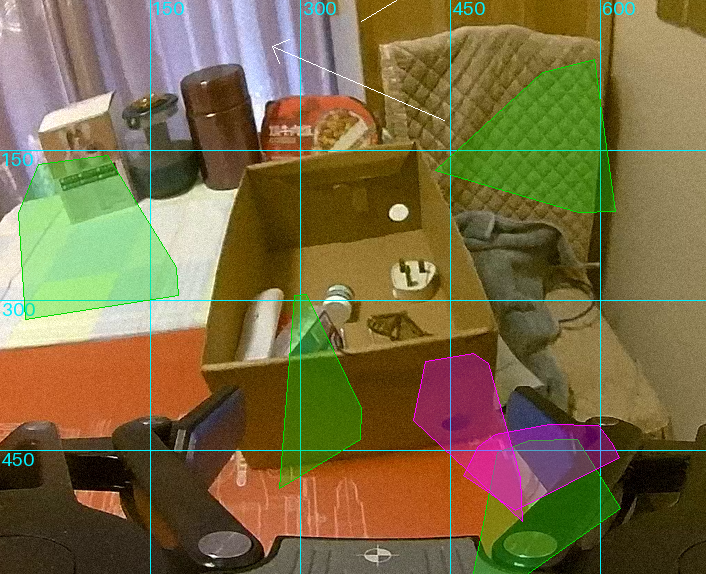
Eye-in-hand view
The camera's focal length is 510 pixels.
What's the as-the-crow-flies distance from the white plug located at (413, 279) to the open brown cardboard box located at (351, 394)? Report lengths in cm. The estimated distance from the open brown cardboard box located at (351, 394) to the white plug located at (413, 279) is 23.1 centimetres.
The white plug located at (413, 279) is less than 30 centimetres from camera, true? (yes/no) No.
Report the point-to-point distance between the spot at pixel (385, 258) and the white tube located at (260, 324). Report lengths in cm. Measured in 3D, the distance from the spot at pixel (385, 258) to the white tube located at (260, 324) is 23.1 centimetres.
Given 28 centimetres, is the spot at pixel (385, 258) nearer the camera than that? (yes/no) No.
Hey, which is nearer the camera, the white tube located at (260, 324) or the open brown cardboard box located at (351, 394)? Of the white tube located at (260, 324) and the open brown cardboard box located at (351, 394), the camera is closer to the open brown cardboard box.
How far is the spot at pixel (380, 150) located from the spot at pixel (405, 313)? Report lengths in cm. The vector from the spot at pixel (380, 150) to the spot at pixel (405, 313) has a length of 20.2 centimetres.
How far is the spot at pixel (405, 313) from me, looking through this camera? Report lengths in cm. From where the picture was taken, the spot at pixel (405, 313) is about 56.1 centimetres away.
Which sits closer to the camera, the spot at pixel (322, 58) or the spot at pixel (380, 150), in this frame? Between the spot at pixel (322, 58) and the spot at pixel (380, 150), the one more in the foreground is the spot at pixel (380, 150).
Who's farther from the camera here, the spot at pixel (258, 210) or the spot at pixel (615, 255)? Comparing the spot at pixel (258, 210) with the spot at pixel (615, 255), the object at greater depth is the spot at pixel (615, 255).
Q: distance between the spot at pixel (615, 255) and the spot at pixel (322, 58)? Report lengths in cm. The distance from the spot at pixel (615, 255) to the spot at pixel (322, 58) is 113.0 centimetres.
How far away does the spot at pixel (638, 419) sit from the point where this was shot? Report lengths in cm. Measured from the camera, the spot at pixel (638, 419) is 78.4 centimetres away.
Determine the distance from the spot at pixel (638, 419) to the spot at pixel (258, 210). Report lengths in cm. The distance of the spot at pixel (638, 419) from the spot at pixel (258, 210) is about 70.5 centimetres.
